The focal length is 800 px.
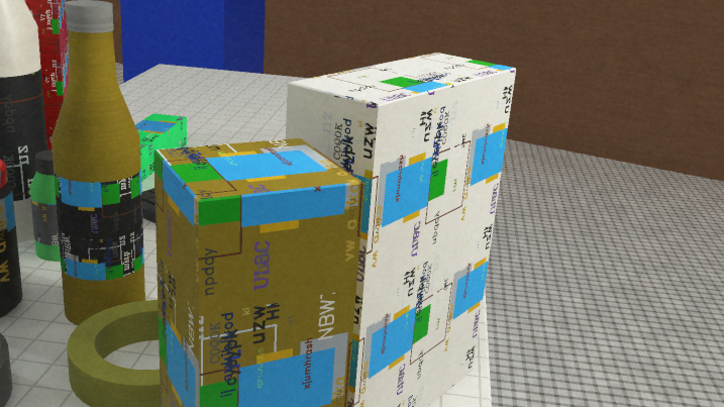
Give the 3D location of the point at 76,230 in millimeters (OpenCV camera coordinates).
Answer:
(-201, 19, 561)

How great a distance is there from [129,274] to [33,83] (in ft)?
0.706

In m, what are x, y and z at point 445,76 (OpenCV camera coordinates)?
(0.048, -0.072, 0.455)

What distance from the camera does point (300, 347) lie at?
0.363 meters

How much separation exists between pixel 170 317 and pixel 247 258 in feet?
0.229

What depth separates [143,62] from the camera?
7.753 ft

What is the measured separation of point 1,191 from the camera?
0.567 metres

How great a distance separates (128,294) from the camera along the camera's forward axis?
1.938ft

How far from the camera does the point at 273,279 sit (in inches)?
13.51

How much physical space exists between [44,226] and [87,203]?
146mm

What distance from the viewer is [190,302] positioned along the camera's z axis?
0.342 m

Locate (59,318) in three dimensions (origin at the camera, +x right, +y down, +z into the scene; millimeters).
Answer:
(-228, 87, 598)

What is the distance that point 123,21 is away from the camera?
2.328m

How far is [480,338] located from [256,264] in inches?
12.58

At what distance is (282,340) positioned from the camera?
35.7 cm

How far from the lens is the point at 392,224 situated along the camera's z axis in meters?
0.424
